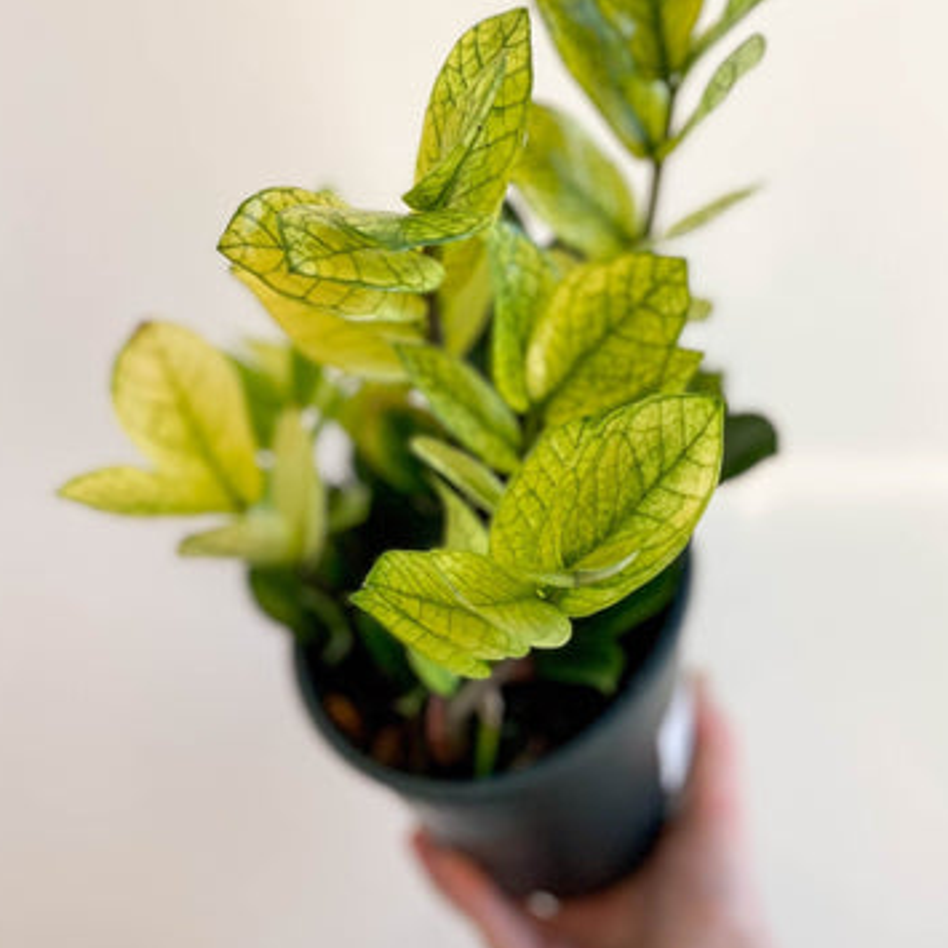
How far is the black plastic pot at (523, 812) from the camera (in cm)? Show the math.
Opposite edges: (295, 683), (681, 683)
True span ≈ 17.8 cm
Apparent span = 681 − 295 = 386 px
Focal length ≈ 1310 px
Depth = focal length × true span ÷ apparent span = 1310 × 17.8 ÷ 386 = 60.4 cm
